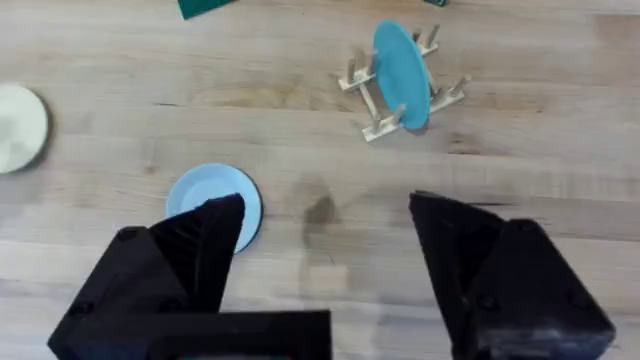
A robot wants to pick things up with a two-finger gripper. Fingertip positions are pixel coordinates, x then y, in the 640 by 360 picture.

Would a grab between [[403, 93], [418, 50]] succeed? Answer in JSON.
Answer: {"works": false, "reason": "slips"}

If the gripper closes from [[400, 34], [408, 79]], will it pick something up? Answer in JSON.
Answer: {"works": false, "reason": "too_narrow"}

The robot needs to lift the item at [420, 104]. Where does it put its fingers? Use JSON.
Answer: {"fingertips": [[337, 68], [410, 28]]}

